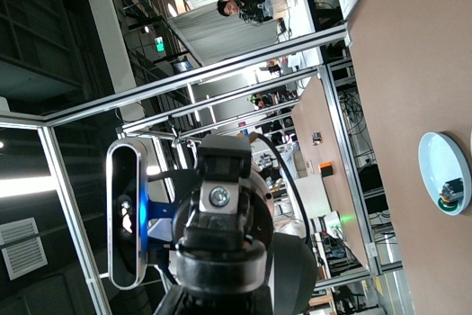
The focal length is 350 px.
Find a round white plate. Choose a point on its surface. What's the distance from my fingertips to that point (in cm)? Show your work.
Where the fingertips would meet: at (221, 306), depth ≈ 16.4 cm
Round white plate: at (442, 159), depth ≈ 73.2 cm
Forward = object depth - fingertip depth = 73.2 - 16.4 = 56.8 cm
Right of the fingertips ≈ 43.1 cm
Down from the fingertips ≈ -10.2 cm
Total distance = sqrt(forward^2 + right^2 + down^2) = sqrt(56.8^2 + 43.1^2 + (-10.2)^2) = 72.0 cm
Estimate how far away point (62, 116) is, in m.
1.289
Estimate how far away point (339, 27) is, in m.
1.189
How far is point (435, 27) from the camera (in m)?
0.653
